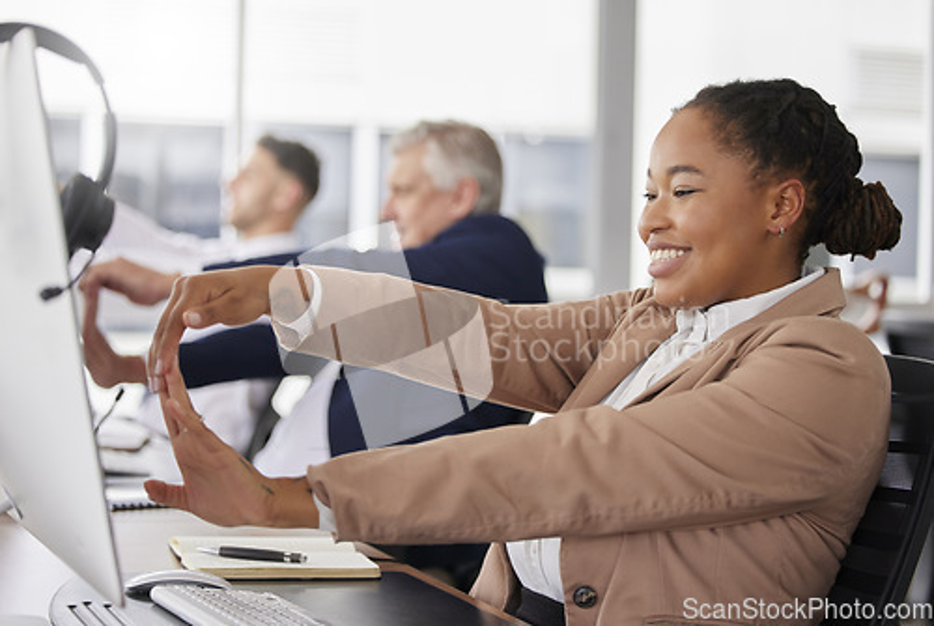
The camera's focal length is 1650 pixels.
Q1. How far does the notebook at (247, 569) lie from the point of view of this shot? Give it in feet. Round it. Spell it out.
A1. six feet

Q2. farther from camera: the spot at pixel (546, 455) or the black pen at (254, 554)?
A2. the black pen at (254, 554)

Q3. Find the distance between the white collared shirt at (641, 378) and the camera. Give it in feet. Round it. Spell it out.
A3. six feet

